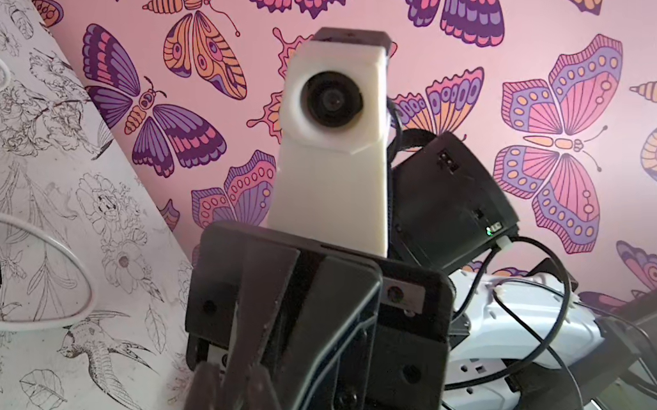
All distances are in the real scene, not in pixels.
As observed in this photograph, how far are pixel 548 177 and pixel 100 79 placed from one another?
72.7cm

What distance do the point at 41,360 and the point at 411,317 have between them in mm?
352

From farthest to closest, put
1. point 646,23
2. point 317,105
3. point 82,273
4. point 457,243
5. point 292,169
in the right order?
point 646,23
point 82,273
point 457,243
point 292,169
point 317,105

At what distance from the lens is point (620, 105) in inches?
26.22

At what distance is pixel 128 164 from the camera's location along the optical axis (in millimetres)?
675

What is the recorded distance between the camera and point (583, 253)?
720 millimetres

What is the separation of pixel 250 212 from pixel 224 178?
7.1cm

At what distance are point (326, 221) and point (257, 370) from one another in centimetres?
9.3

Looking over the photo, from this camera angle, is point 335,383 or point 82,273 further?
point 82,273

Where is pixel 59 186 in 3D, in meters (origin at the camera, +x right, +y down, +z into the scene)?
(-0.337, -0.020, 0.485)

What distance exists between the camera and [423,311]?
0.593 ft

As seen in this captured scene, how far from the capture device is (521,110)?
0.674 metres

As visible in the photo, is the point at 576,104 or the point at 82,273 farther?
the point at 576,104

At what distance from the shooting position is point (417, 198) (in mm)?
242

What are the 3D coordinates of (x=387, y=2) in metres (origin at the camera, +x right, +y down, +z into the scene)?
(0.083, -0.283, 0.641)

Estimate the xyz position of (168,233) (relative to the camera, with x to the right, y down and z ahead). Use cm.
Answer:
(-26.9, 4.4, 68.9)

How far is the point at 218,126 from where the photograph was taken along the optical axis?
698 millimetres

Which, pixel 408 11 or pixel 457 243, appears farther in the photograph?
pixel 408 11

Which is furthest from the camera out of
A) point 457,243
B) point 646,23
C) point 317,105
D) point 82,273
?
point 646,23

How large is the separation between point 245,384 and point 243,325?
41 mm

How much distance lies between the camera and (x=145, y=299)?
54.6cm

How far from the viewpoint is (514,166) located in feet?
2.280

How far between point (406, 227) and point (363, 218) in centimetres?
6.9
